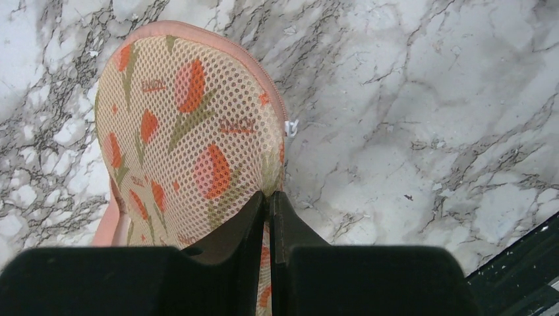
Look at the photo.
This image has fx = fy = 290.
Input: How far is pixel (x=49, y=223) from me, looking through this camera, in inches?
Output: Its depth is about 12.1 in.
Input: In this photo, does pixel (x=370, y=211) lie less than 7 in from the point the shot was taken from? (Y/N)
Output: N.
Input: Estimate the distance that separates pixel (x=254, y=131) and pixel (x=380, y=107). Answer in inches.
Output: Around 6.1 in, point to point.
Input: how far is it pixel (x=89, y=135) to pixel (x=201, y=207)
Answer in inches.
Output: roughly 8.0 in
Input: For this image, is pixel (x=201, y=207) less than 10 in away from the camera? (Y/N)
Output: Y.
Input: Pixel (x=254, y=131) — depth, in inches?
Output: 5.4 in, roughly.
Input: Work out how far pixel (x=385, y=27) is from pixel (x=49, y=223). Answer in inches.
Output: It's about 15.4 in.
